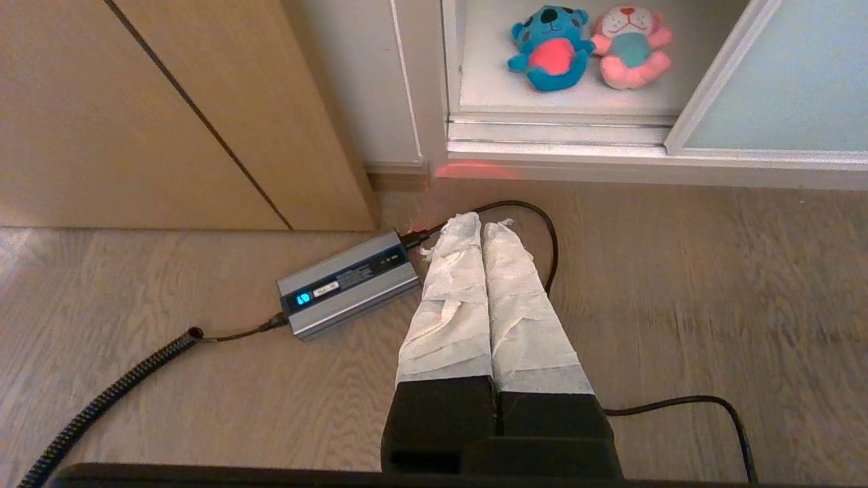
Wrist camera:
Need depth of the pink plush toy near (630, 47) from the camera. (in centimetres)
About 78.9 centimetres

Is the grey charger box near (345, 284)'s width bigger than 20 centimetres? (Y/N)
N

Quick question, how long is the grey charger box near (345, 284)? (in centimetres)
About 22.7 centimetres

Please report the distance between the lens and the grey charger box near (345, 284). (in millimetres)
About 750 millimetres

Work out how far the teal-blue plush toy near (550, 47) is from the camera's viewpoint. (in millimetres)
About 795 millimetres

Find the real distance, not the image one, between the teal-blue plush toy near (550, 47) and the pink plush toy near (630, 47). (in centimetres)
About 14.4 centimetres

